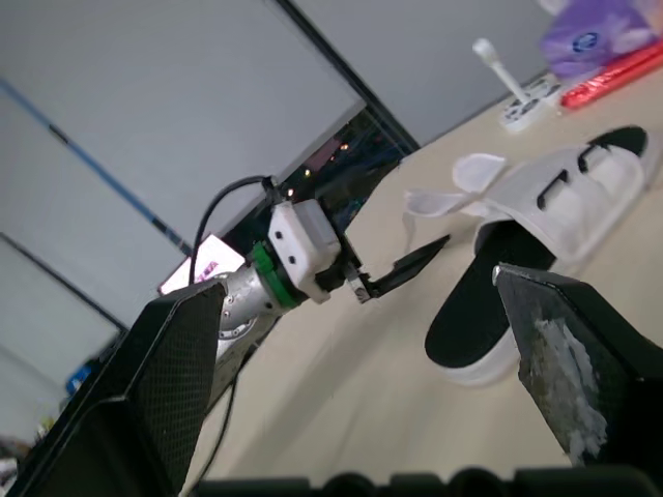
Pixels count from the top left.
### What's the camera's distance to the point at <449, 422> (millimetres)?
272 mm or so.

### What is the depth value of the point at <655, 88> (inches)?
Looks like 15.0 in.

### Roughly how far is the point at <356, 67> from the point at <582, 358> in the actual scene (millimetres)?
Close to 1060 mm.

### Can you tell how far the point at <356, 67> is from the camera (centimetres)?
It's 101.0 cm away.

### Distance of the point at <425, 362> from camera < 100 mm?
Nope.

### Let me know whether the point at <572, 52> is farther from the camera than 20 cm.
Yep.

